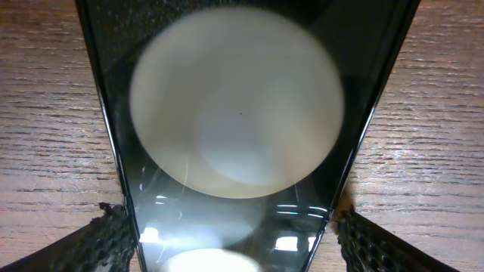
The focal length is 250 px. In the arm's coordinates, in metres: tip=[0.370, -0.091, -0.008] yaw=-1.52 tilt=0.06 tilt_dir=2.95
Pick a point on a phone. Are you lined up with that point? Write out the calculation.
Phone: at (195, 227)
Going straight down, the gripper lands at: (239, 223)
Gap right in the picture ≈ -0.017 m
Gap up in the picture ≈ 0.002 m
Picture right, in the arm's axes = (cos(yaw), sin(yaw)) = (cos(-1.52), sin(-1.52)) = (0.051, -0.999)
Picture up, in the arm's axes = (-sin(yaw), cos(yaw)) = (0.999, 0.051)
Move = gap right × picture right + gap up × picture up = -0.017 × (0.051, -0.999) + 0.002 × (0.999, 0.051) = (0.001, 0.017) m
Target = tip + move = (0.370, -0.091) + (0.001, 0.017) = (0.371, -0.074) m
Length of the move = √(0.001² + 0.017²) = 0.017 m
Lined up (within 0.02 m)? 0.017 < 0.02, so yes
